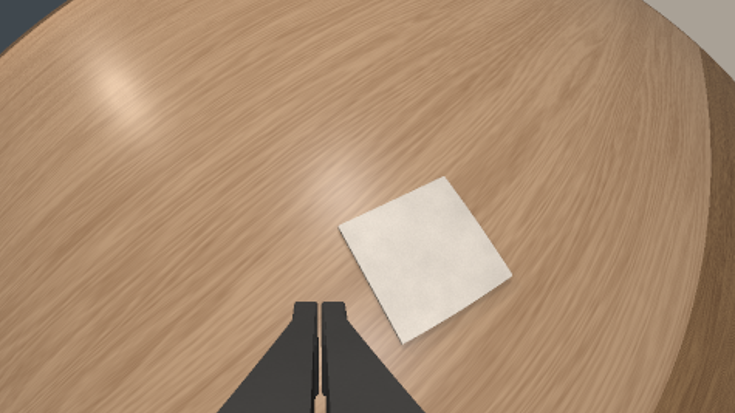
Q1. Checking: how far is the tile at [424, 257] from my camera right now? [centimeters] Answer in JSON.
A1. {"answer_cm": 17.3}

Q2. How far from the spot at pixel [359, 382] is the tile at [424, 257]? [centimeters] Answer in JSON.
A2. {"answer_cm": 12.4}

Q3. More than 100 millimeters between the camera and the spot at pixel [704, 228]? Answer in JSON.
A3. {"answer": true}

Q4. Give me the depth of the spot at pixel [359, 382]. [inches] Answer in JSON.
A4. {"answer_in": 2.1}

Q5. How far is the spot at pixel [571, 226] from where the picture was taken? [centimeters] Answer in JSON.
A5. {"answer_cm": 19.0}

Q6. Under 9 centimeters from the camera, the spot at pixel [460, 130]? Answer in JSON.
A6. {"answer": false}

